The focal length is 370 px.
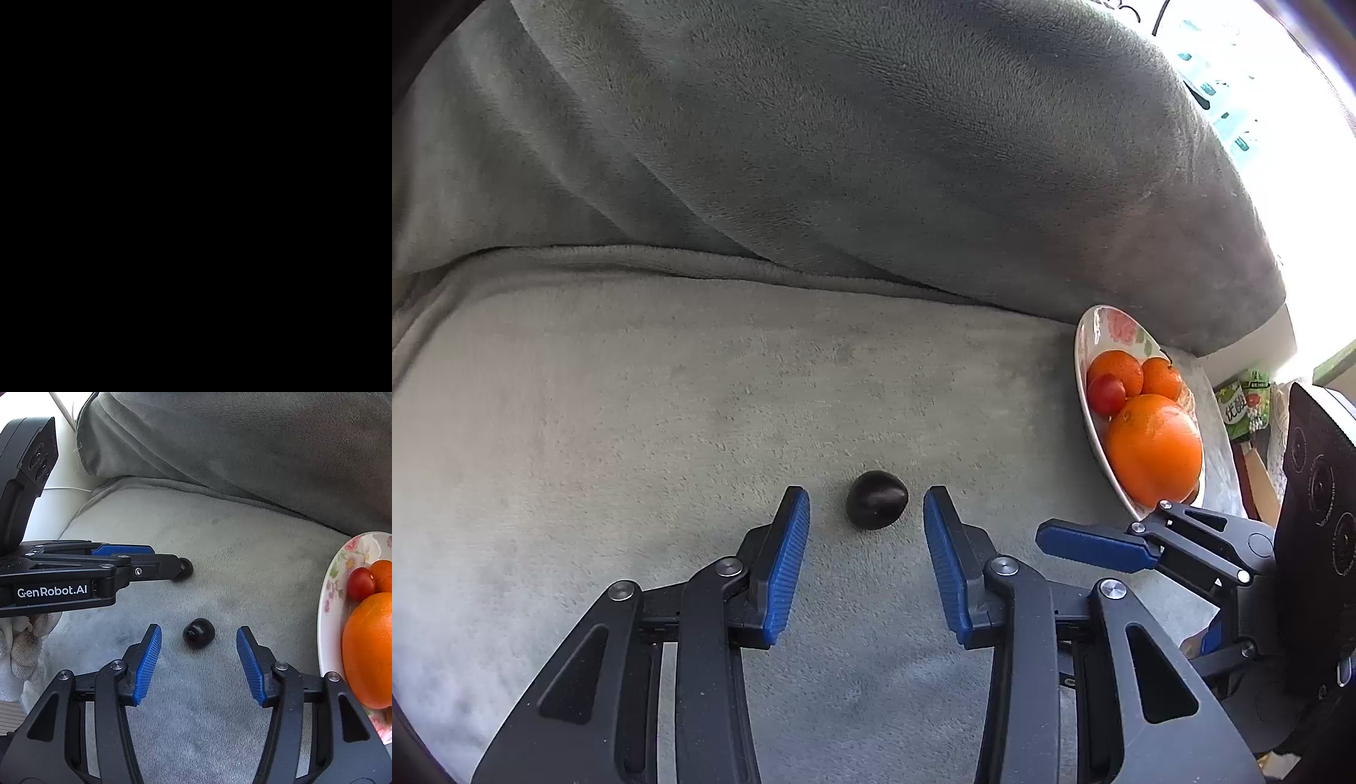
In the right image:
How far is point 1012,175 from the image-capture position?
0.401 ft

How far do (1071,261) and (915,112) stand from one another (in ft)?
0.463

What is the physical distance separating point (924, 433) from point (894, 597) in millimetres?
75

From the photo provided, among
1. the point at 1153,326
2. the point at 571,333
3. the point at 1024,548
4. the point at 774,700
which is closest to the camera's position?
the point at 774,700

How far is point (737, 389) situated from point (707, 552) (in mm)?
68

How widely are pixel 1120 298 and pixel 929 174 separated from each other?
209 mm

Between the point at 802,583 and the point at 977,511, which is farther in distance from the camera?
the point at 977,511

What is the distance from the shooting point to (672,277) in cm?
16.2

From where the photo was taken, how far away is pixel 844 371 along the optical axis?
6.74 inches

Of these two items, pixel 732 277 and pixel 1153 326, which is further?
pixel 1153 326

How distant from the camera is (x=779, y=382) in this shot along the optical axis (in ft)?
0.520

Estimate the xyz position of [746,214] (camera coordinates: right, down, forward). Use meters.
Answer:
(-0.053, -0.081, 0.142)

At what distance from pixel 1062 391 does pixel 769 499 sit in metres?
0.189

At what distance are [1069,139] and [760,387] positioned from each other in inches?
6.47

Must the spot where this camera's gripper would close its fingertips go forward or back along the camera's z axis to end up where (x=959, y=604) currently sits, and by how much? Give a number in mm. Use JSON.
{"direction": "back", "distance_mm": 61}

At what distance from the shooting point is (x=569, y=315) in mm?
133

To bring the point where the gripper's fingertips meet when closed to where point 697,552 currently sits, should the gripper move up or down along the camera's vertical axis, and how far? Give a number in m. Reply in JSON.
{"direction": "down", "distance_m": 0.022}

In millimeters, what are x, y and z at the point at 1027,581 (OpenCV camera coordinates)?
(36, 41, 70)

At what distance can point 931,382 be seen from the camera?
18.5cm

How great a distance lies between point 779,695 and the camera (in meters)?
0.104

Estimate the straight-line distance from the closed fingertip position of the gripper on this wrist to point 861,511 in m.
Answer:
0.009

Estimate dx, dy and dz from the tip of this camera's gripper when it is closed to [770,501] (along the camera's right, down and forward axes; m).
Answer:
(-0.037, 0.005, 0.006)

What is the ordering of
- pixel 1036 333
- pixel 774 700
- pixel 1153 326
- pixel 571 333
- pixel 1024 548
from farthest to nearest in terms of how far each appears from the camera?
1. pixel 1153 326
2. pixel 1036 333
3. pixel 1024 548
4. pixel 571 333
5. pixel 774 700

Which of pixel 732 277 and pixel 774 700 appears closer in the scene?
pixel 774 700

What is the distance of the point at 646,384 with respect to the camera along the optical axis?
137 millimetres

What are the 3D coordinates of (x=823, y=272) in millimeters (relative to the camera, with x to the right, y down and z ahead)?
(-23, -67, 187)

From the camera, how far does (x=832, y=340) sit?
17.6cm
